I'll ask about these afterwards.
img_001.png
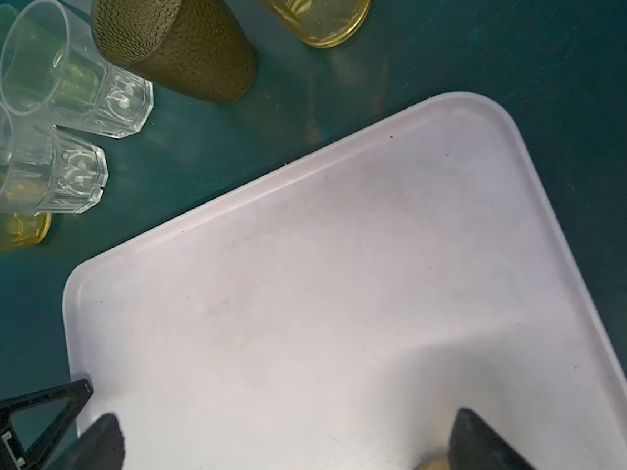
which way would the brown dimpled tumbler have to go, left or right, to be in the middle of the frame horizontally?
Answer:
Right
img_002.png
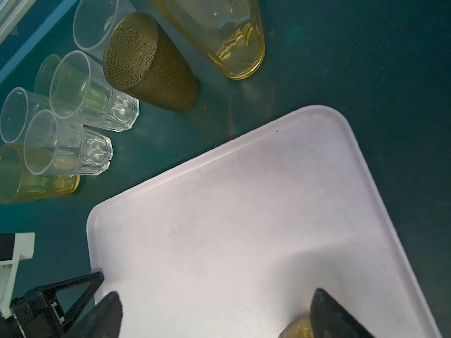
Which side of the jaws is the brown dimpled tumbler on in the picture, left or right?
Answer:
Left
